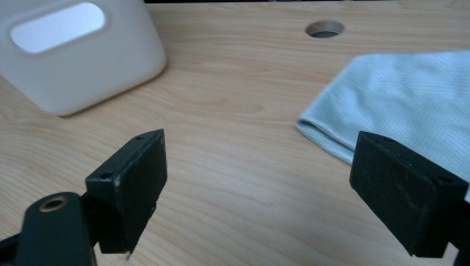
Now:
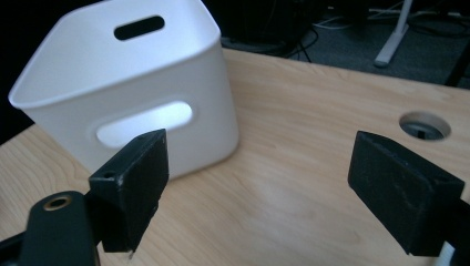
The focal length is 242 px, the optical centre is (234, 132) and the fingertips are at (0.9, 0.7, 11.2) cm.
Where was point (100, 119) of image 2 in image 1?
[11, 17]
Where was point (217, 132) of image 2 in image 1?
[137, 42]
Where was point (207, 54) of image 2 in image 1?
out of view
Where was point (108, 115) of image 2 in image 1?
[17, 13]
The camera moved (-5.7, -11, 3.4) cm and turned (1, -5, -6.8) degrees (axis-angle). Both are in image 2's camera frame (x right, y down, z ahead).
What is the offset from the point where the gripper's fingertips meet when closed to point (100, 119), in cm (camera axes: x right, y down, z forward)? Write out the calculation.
In image 1: (11, 17)
Lens distortion: small
Corrected for the turn = (11, 17) rotated by (-1, 5, 6.8) degrees = (62, 7)
Shift in y = 7 - 119 = -112 px
Pixels from centre = 7 - 132 = -125 px
Depth = (focal length * move down - pixels from centre * move ahead) / shift = (242 * (-11) - (-125) * 3.4) / (-112) = (-2662 - (-425)) / (-112) = -2237 / (-112) = 20.0 cm
Right of the camera = (x - centre x) * depth / focal length = (100 - 234) * 20.0 / 242 = -11.1 cm
Down from the camera = (y - centre y) * depth / focal length = (119 - 132) * 20.0 / 242 = -1.1 cm
From the fingertips = (right, down, depth) - fingertips = (-11.1, -1.1, 20.0) - (0.9, 0.7, 11.2) = (-12.0, -1.8, 8.8) cm
Between the fingers? no
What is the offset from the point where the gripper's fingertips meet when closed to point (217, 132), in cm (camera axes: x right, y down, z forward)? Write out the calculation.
In image 1: (137, 42)
Lens distortion: small
Corrected for the turn = (137, 42) rotated by (-1, 5, 6.8) degrees = (172, 40)
Shift in y = 40 - 132 = -92 px
Pixels from centre = 40 - 132 = -92 px
Depth = (focal length * move down - pixels from centre * move ahead) / shift = (242 * (-11) - (-92) * 3.4) / (-92) = (-2662 - (-312.8)) / (-92) = -2349.2 / (-92) = 25.5 cm
Right of the camera = (x - centre x) * depth / focal length = (217 - 234) * 25.5 / 242 = -1.8 cm
Down from the camera = (y - centre y) * depth / focal length = (132 - 132) * 25.5 / 242 = 0.0 cm
From the fingertips = (right, down, depth) - fingertips = (-1.8, 0.0, 25.5) - (0.9, 0.7, 11.2) = (-2.7, -0.7, 14.3) cm
Between the fingers? no
